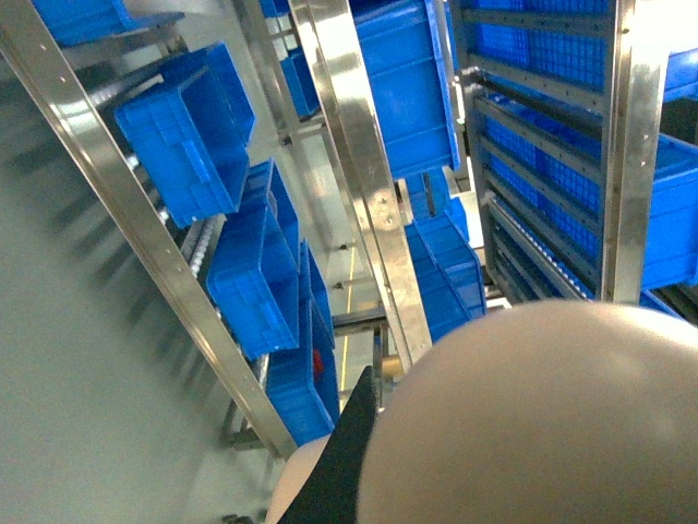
Q1. Estimate the depth separation of the spot at column 189, row 139 relative to the spot at column 486, row 338. Roughly is fine. Use a full sentence.
A1. Along the optical axis, the spot at column 189, row 139 is offset behind the spot at column 486, row 338 by 97cm.

Q2. Estimate the depth separation of the spot at column 175, row 261 relative to the spot at column 445, row 374. Roughly is fine. Use a full sentence.
A2. Along the optical axis, the spot at column 175, row 261 is offset behind the spot at column 445, row 374 by 100cm.

Q3. Estimate the depth separation of the spot at column 637, row 257 relative to the spot at column 86, row 118. Roughly is fine. Use a full sentence.
A3. Along the optical axis, the spot at column 637, row 257 is offset behind the spot at column 86, row 118 by 21cm.

Q4. I want to know how far the spot at column 178, row 265 is from the camera. Roughly is fine. Use a full sentence.
A4. The depth of the spot at column 178, row 265 is 108cm.

Q5. What's the spatial distance between the spot at column 486, row 338 and the spot at column 86, row 118? Roughly is fine. Use a full sentence.
A5. Between the spot at column 486, row 338 and the spot at column 86, row 118, the distance is 104cm.

